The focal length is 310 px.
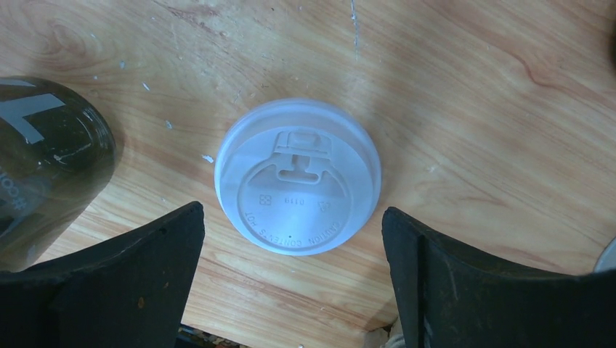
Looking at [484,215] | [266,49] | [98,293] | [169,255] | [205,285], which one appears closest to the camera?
[98,293]

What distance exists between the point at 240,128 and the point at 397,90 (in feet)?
0.26

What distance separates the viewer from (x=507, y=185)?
172 mm

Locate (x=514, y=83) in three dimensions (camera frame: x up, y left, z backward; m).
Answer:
(0.043, -0.101, -0.148)

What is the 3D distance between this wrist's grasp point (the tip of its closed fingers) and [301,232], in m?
0.02

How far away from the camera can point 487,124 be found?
0.16m

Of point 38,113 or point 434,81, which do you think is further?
point 434,81

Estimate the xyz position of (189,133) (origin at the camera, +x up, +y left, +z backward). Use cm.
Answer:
(2.1, 6.1, -16.4)

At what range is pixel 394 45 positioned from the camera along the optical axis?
0.14 m

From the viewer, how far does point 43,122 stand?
0.385 feet

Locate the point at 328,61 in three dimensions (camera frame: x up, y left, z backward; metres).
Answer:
(0.052, -0.011, -0.147)

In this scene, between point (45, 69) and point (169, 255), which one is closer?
point (169, 255)

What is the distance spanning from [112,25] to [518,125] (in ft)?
0.66

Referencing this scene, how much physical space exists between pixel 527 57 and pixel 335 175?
0.341 feet

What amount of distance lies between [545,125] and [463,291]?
0.13 m

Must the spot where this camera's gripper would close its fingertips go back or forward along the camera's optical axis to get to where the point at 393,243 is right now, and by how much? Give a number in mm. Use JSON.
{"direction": "back", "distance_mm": 21}

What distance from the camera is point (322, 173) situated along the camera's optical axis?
0.15m

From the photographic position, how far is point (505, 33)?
0.14 metres

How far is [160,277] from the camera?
4.14 inches

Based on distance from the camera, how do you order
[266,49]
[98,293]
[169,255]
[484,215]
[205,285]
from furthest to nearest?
[205,285] > [484,215] > [266,49] > [169,255] > [98,293]

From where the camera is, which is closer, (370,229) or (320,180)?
(320,180)

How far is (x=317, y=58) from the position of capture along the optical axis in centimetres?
14.6

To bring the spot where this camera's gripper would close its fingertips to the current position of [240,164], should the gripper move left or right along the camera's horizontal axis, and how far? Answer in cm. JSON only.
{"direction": "left", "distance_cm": 2.5}

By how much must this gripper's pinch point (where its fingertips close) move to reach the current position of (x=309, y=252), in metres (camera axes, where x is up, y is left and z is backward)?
(-0.027, -0.009, -0.025)

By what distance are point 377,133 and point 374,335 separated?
15.1 centimetres

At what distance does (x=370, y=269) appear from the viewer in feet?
0.66

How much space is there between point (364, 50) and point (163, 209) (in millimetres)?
144
